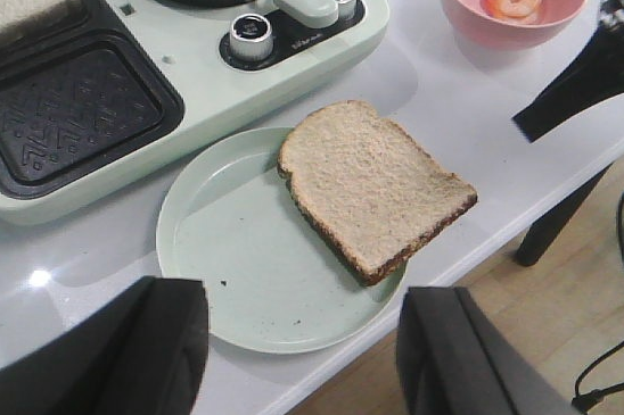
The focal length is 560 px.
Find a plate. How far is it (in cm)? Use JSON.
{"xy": [232, 232], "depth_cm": 42.2}
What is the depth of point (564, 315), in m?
1.248
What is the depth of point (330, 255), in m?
0.419
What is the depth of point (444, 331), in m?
0.097
